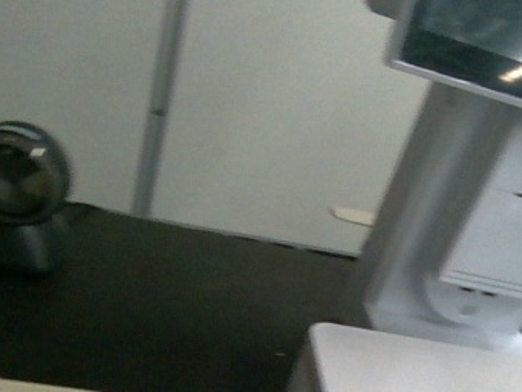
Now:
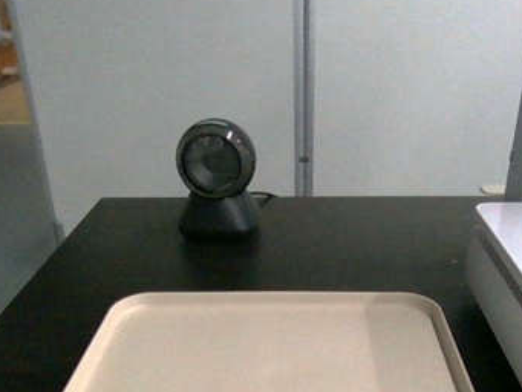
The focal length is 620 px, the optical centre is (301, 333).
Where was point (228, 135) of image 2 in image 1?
[37, 152]
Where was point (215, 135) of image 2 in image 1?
[18, 150]
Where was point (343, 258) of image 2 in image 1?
[157, 328]
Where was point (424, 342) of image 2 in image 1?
out of view
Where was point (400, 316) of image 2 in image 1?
out of view
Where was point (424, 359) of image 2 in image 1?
out of view
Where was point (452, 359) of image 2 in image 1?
out of view
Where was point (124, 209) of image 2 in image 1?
out of view
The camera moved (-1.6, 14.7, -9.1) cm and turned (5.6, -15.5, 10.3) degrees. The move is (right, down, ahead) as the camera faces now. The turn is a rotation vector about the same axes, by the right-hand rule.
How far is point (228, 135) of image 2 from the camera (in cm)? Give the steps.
Same point in image 1: (37, 152)
Lens distortion: small
Without the rotation = (37, 152) rotated by (-5.6, 15.5, -10.3) degrees = (201, 258)
Parallax in y = 258 − 135 = 123 px
Pixels from centre = 258 − 333 = -75 px
Depth = (focal length × move down − pixels from centre × move ahead) ÷ parallax = (620 × 14.7 − (-75) × (-9.1)) ÷ 123 = (9114 − 682.5) ÷ 123 = 8431.5 ÷ 123 = 68.5 cm
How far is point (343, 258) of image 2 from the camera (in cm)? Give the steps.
Same point in image 1: (157, 328)
Lens distortion: small
Without the rotation = (157, 328) rotated by (-5.6, 15.5, -10.3) degrees = (333, 399)
Parallax in y = 399 − 258 = 141 px
Pixels from centre = 399 − 333 = 66 px
Depth = (focal length × move down − pixels from centre × move ahead) ÷ parallax = (620 × 14.7 − 66 × (-9.1)) ÷ 141 = (9114 − (-600.6)) ÷ 141 = 9714.6 ÷ 141 = 68.9 cm
